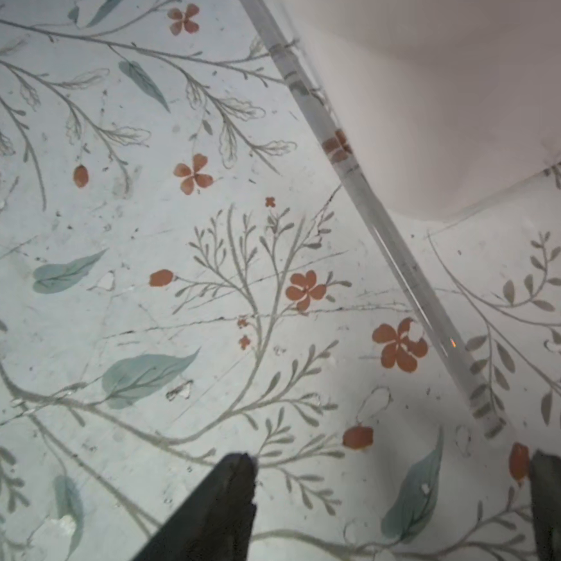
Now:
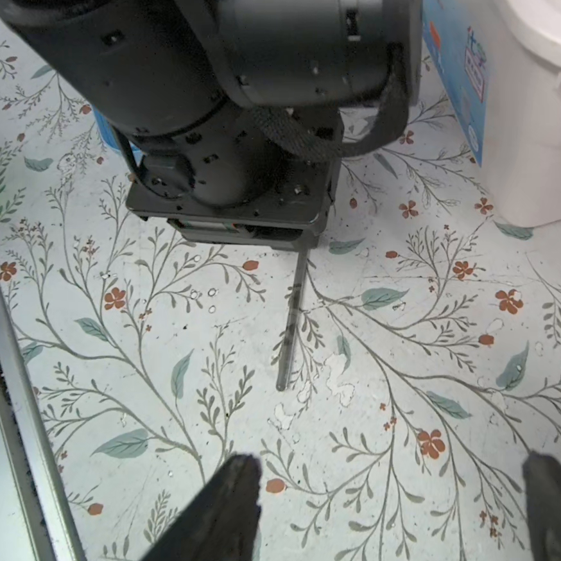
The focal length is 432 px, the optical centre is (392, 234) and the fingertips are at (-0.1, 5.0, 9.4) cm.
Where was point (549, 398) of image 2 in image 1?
[487, 547]
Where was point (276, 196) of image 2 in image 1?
out of view
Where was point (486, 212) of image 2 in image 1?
[348, 160]
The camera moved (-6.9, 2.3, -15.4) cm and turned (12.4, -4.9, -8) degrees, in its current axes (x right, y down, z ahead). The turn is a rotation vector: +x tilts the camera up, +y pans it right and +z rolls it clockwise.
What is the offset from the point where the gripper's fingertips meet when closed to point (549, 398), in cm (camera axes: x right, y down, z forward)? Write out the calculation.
Same point in image 1: (487, 547)
Lens distortion: small
With the camera's turn undone = (487, 547) rotated by (-12.4, 4.9, 8) degrees = (489, 746)
Parallax in y = 746 - 398 = 348 px
Pixels from centre = 746 - 234 = 512 px
Depth = (focal length × move down - pixels from centre × move ahead) / parallax = (432 × 2.3 - 512 × (-15.4)) / 348 = (993.6 - (-7884.8)) / 348 = 8878.4 / 348 = 25.5 cm
Right of the camera ≈ 9.3 cm
Down from the camera ≈ 9.1 cm
From the fingertips = (right, down, depth) - fingertips = (9.3, 9.1, 25.5) - (-0.1, 5.0, 9.4) = (9.4, 4.1, 16.1) cm
If I closed now, would that point be between the fingertips? no
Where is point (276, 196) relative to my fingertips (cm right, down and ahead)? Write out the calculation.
Same point in image 1: out of view, so can't triangulate
Depth ≈ 20.8 cm
Right of the camera = (x - centre x) × depth / focal length = (276 - 392) × 20.8 / 432 = -5.6 cm
Down from the camera = (y - centre y) × depth / focal length = (196 - 234) × 20.8 / 432 = -1.8 cm
From the fingertips = (right, down, depth) - fingertips = (-5.6, -1.8, 20.8) - (-0.1, 5.0, 9.4) = (-5.5, -6.8, 11.4) cm
If I closed now, would that point be between the fingertips? no
